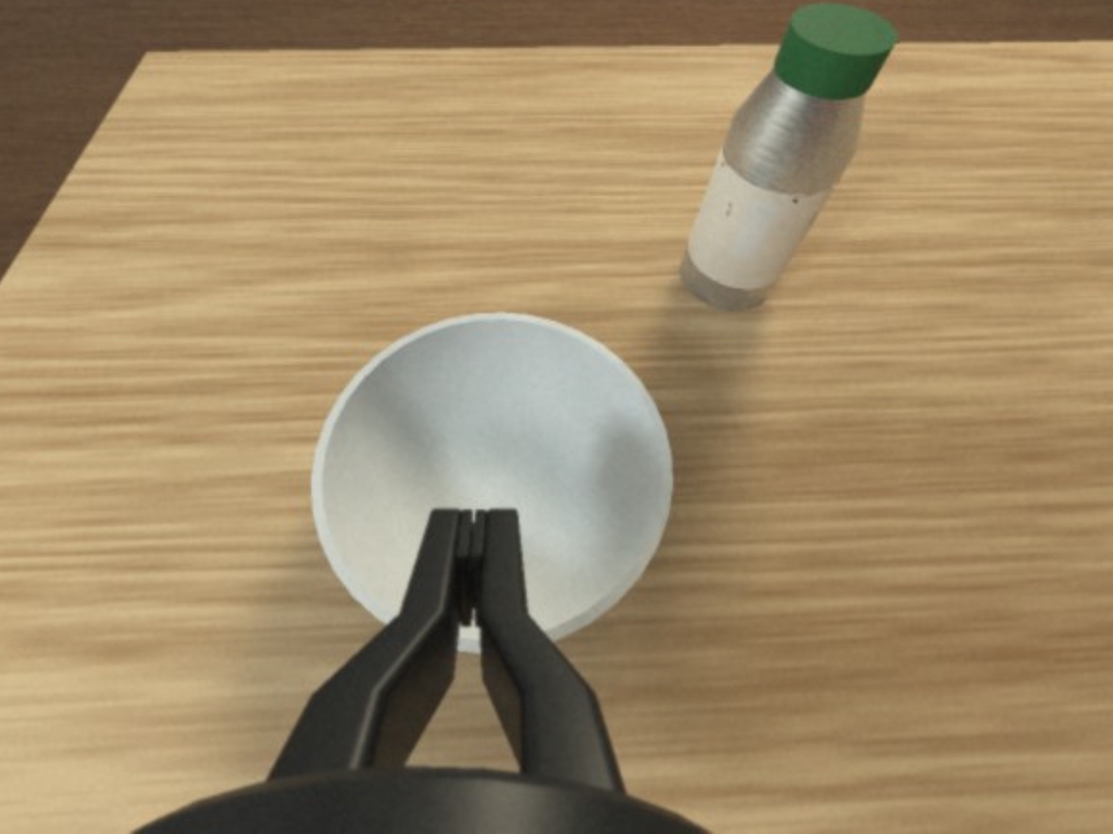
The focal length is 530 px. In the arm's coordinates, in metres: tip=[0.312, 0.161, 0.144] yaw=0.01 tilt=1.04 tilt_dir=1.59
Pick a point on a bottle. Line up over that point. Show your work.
Bottle: at (785, 154)
Going straight down, the gripper lands at: (487, 583)
Offset right in the image ≈ 0.096 m
Offset up in the image ≈ 0.117 m
Image right, in the arm's axes = (cos(yaw), sin(yaw)) = (cos(0.01), sin(0.01)) = (1.000, 0.010)
Image up, in the arm's axes = (-sin(yaw), cos(yaw)) = (-0.010, 1.000)
Move = offset right × image right + offset up × image up = 0.096 × (1.000, 0.010) + 0.117 × (-0.010, 1.000) = (0.095, 0.118) m
New position = tip + move = (0.312, 0.161) + (0.095, 0.118) = (0.407, 0.279) m
Distance to move = √(0.095² + 0.118²) = 0.151 m
Lined up already (within 0.02 m)? 0.151 ≥ 0.02, so no
